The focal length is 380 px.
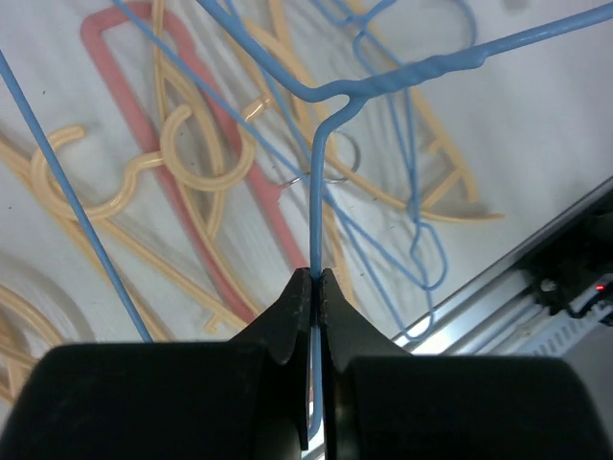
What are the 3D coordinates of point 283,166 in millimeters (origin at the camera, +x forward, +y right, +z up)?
(309, -23, 53)

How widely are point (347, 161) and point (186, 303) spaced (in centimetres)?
17.7

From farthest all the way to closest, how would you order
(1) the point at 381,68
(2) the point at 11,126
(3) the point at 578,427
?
(1) the point at 381,68 > (2) the point at 11,126 > (3) the point at 578,427

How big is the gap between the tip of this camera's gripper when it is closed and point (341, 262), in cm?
17.5

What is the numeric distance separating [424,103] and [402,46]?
5.4 cm

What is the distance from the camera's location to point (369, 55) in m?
0.325

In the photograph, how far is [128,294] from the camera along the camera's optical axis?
28.1 centimetres

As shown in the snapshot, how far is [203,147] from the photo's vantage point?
0.949 ft

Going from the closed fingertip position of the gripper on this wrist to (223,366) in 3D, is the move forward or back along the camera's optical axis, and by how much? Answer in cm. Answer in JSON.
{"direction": "back", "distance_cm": 11.7}

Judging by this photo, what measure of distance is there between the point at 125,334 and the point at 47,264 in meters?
0.076

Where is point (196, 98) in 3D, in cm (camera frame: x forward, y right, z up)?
(28.4, -8.7, 10.1)

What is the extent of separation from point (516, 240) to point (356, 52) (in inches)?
9.49

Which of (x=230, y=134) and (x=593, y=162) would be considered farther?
(x=593, y=162)

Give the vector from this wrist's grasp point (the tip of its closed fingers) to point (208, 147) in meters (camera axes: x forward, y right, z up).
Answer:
(0.131, -0.078, 0.082)

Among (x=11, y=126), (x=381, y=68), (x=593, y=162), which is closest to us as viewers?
(x=11, y=126)

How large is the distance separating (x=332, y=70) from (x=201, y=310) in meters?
0.226

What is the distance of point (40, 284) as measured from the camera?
26.7 cm

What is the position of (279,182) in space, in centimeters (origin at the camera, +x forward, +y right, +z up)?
(30.8, -2.6, 3.9)

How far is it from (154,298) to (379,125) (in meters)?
0.236

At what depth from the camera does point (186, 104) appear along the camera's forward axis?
0.280 metres

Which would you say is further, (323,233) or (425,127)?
(425,127)

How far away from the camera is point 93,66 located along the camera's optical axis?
0.269 m

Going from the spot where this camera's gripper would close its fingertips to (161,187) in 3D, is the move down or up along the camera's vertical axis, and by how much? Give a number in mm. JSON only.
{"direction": "up", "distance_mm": 52}

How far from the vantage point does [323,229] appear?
0.318 metres

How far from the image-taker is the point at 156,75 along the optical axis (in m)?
0.273

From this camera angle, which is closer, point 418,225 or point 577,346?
point 418,225

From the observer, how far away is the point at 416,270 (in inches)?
13.62
